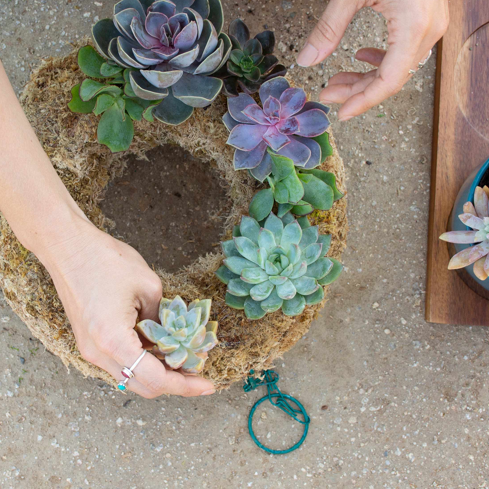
- i need the depth for the moss wreath
Report lengths in cm. Number only.
= 50.9
- Work out how far the succulent @ (167, 46) is from the camera's viewpoint. Report lengths in cm. Number only.
= 41.7
- From the camera's point of view, is the spot at (477, 406) or the spot at (284, 107) farther away?
= spot at (477, 406)
- How far off is the spot at (73, 257) from whoever took this picture? Report lengths in cm. Number only.
= 42.4
- Compute the depth of the spot at (129, 348) in camera coordinates. Report lengths in cm. Number only.
= 41.4
- Using depth, how far is the succulent @ (167, 46) from the moss wreath @ (89, 192)? Report lengths in cm. Number only.
= 14.2
